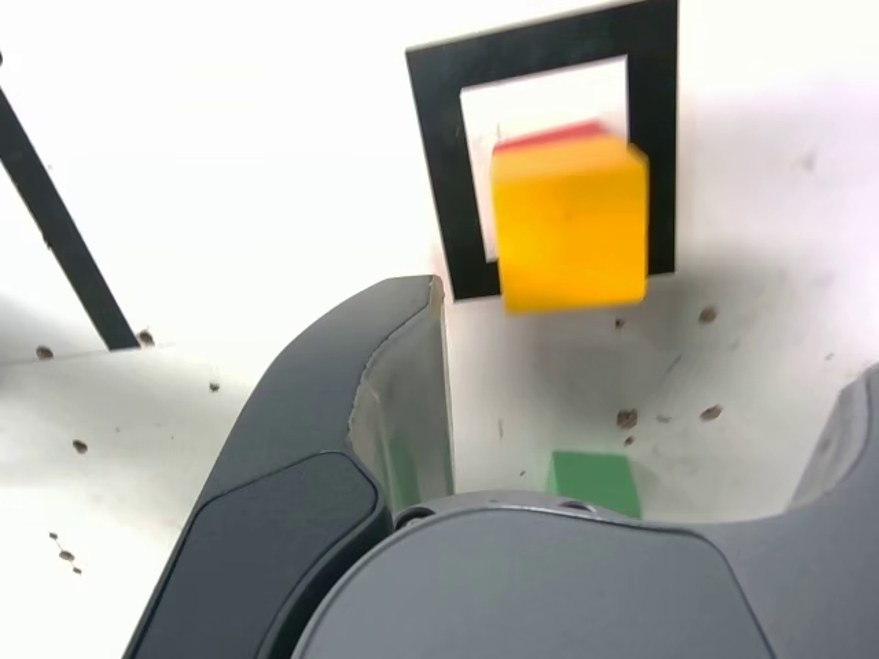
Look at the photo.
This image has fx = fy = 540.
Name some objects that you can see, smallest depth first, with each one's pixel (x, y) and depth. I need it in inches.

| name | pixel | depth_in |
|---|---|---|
| yellow cube | [570, 202] | 5.5 |
| green cube | [606, 481] | 10.5 |

